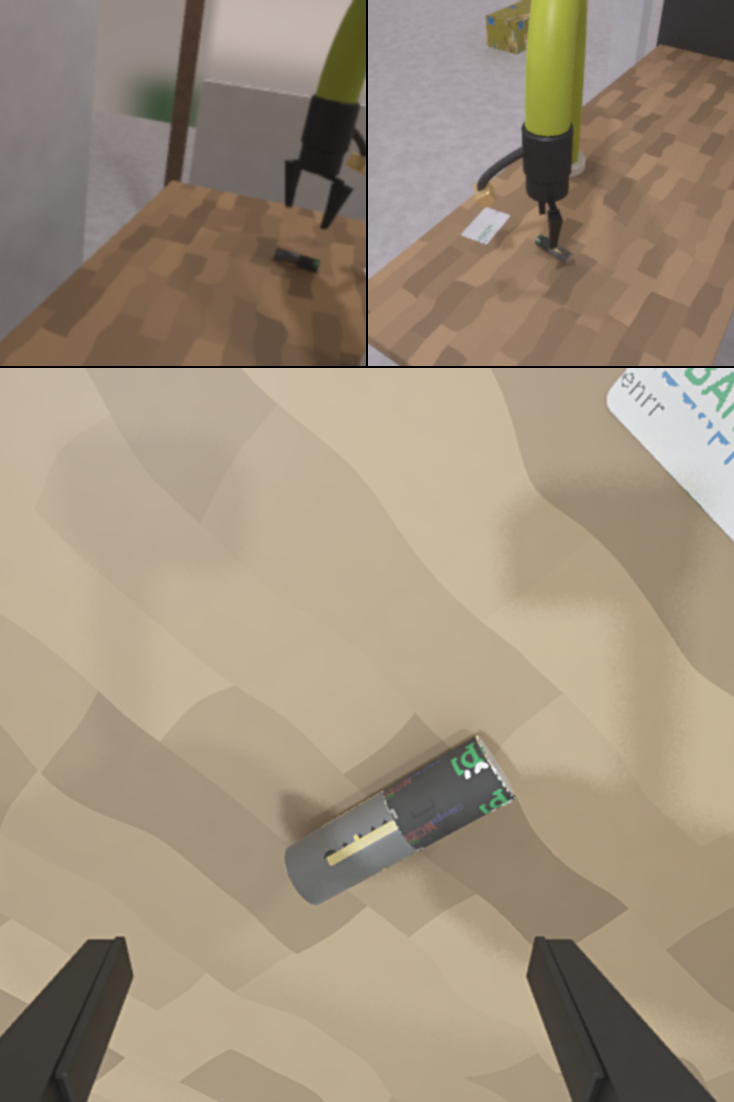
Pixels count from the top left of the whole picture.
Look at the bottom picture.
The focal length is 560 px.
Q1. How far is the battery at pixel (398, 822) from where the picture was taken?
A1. 16.1 cm

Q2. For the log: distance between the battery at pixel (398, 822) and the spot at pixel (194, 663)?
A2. 7.4 cm

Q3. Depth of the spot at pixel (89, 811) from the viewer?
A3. 17.9 cm

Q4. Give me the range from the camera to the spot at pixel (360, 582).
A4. 14.8 cm

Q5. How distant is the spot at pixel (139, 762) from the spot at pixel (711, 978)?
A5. 22.7 cm

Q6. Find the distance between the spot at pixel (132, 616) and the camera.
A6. 15.0 cm

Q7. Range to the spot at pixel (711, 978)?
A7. 22.5 cm

